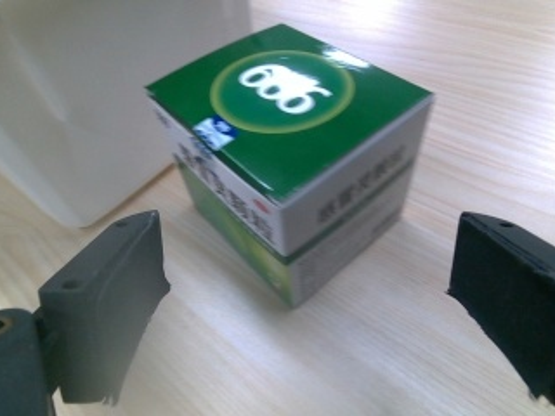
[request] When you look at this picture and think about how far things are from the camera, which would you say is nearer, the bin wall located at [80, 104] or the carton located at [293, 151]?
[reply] The carton
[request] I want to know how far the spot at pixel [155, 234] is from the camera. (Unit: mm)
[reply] 94 mm
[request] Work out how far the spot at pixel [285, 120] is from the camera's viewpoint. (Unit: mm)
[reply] 132 mm
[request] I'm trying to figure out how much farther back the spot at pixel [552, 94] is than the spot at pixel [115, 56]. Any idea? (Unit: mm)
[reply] 79 mm
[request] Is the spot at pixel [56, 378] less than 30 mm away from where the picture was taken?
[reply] No
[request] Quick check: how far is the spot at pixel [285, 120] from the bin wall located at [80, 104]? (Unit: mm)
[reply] 96 mm
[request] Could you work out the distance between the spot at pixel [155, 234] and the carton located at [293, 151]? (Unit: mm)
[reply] 52 mm
